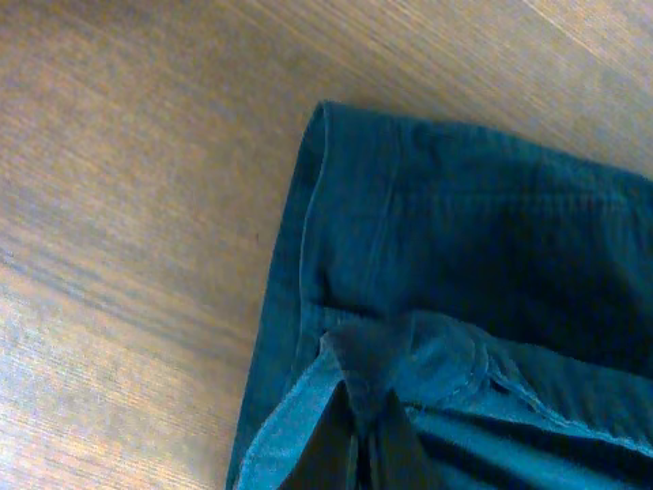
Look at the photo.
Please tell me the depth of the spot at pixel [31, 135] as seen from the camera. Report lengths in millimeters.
216 mm.
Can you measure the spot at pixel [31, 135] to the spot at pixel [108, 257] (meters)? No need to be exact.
0.06 m or so.
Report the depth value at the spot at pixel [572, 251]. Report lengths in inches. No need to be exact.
Looks like 10 in.
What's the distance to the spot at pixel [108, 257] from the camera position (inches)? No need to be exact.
9 in from the camera.
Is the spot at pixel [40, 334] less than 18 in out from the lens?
Yes.
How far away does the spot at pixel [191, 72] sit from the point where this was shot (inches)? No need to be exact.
That's 9 in.
